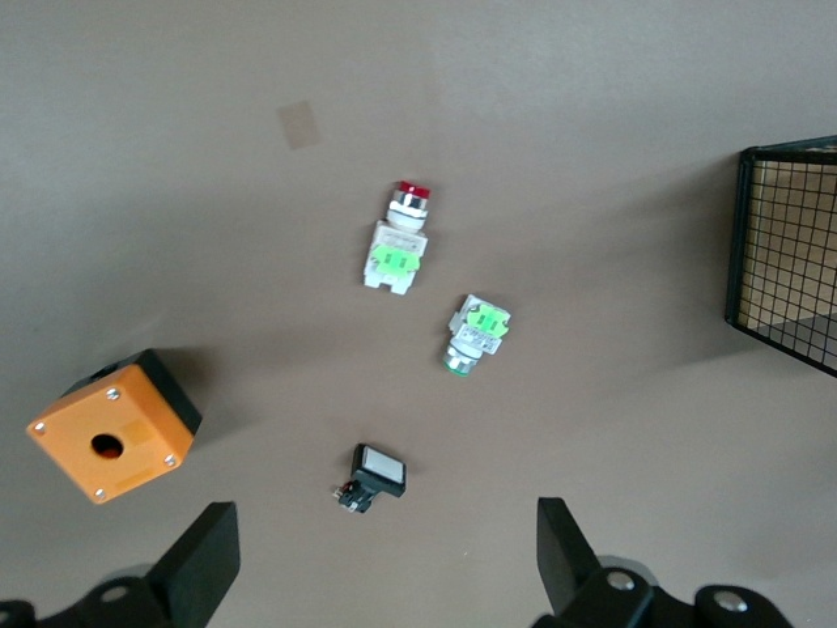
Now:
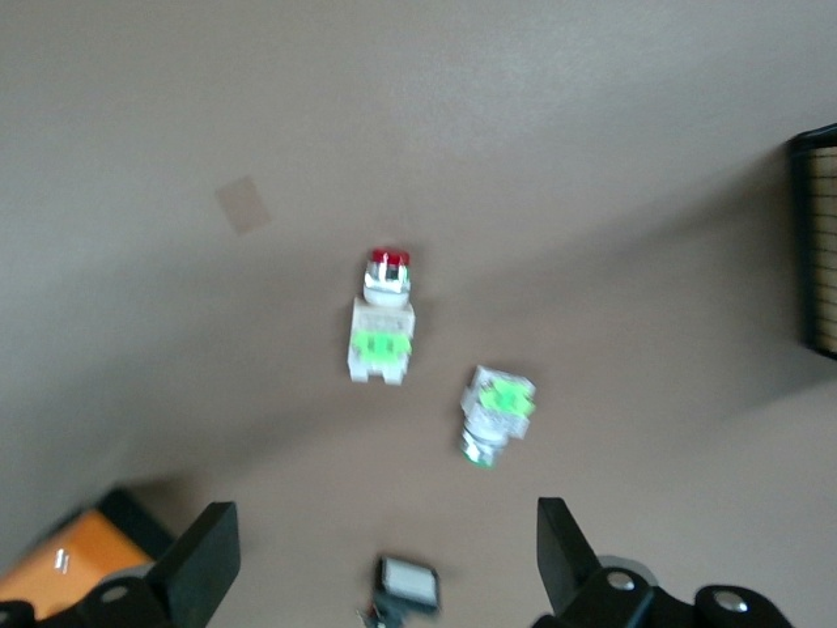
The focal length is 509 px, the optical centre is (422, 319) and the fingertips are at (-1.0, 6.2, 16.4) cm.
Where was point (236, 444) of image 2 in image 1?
[255, 327]
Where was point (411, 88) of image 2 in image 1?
[453, 51]
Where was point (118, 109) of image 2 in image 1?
[205, 22]
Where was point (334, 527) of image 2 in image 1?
[326, 413]
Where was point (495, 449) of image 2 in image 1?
[472, 361]
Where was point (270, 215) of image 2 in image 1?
[320, 137]
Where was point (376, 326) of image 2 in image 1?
[394, 243]
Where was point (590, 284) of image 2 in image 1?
[569, 241]
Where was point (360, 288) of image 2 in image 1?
[384, 212]
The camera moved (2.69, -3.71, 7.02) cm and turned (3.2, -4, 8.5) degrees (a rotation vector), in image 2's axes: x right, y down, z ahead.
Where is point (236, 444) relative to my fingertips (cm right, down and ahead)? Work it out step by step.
In image 1: (255, 327)
Lens distortion: small
With the camera's turn undone = (255, 327) rotated by (-3.2, 4, -8.5) degrees = (298, 377)
Disparity in y = 377 - 444 = -67 px
Pixels from centre = 377 - 319 = 58 px
Depth = (focal length × move down - pixels from centre × move ahead) / disparity = (509 × (-3.71) - 58 × 7.02) / (-67) = (-1888.39 - 407.16) / (-67) = -2295.55 / (-67) = 34.3 cm
Right of the camera ≈ -12.7 cm
Down from the camera ≈ 8.5 cm
Offset = (right, down, depth) - fingertips = (-12.7, 8.5, 34.3) - (-1.0, 6.2, 16.4) = (-11.7, 2.3, 17.9) cm
Between the fingers? no
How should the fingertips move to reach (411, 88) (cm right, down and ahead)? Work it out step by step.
In image 1: (453, 51)
Lens distortion: small
With the camera's turn undone = (453, 51) rotated by (-3.2, 4, -8.5) degrees = (450, 81)
Disparity in x = 450 - 411 = 39 px
Pixels from centre = 450 - 422 = 28 px
Depth = (focal length × move right - pixels from centre × move ahead) / disparity = (509 × 2.69 - 28 × 7.02) / 39 = (1369.21 - 196.56) / 39 = 1172.65 / 39 = 30.1 cm
Right of the camera = (x - centre x) × depth / focal length = (411 - 422) × 30.1 / 509 = -0.7 cm
Down from the camera = (y - centre y) × depth / focal length = (88 - 319) × 30.1 / 509 = -13.7 cm
Offset = (right, down, depth) - fingertips = (-0.7, -13.7, 30.1) - (-1.0, 6.2, 16.4) = (0.3, -19.9, 13.7) cm
Between the fingers? no
